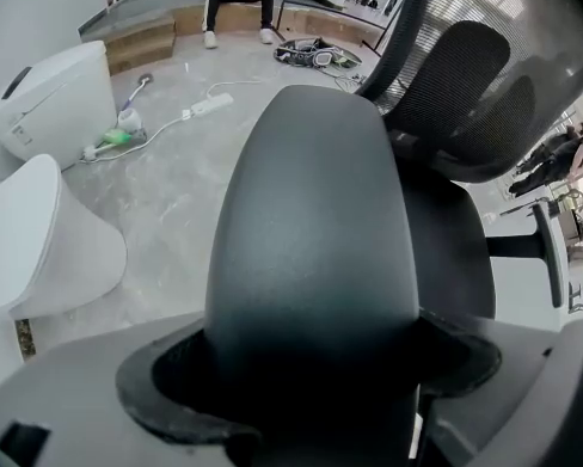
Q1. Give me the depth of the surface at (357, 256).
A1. about 8.6 cm

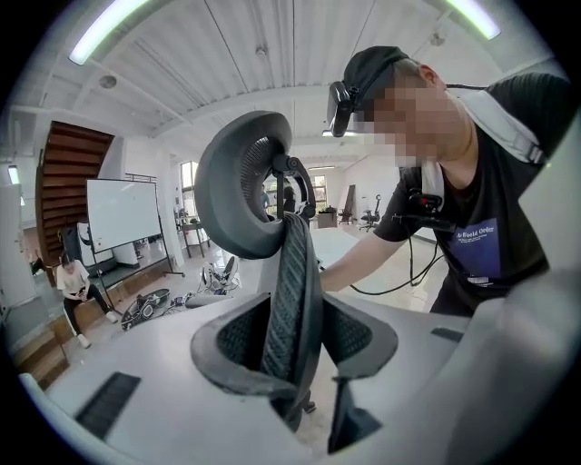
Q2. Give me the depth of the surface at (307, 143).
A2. about 347.2 cm

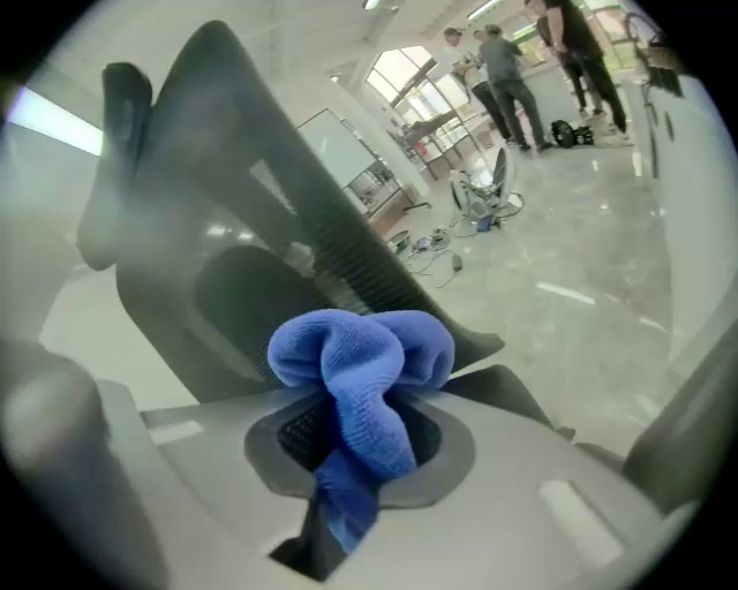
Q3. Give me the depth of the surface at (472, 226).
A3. about 111.6 cm

